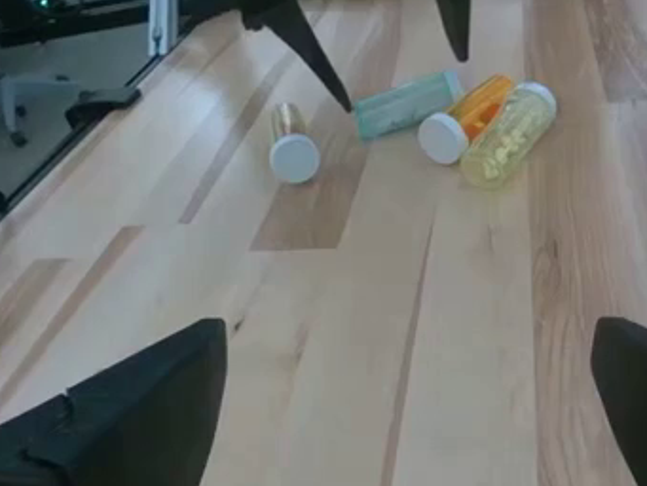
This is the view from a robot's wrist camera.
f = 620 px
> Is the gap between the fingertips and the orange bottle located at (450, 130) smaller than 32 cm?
yep
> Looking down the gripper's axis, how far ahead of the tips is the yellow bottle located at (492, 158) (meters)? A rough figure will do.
0.20 m.
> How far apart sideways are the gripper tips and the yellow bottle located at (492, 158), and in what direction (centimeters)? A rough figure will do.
6 cm to the right.
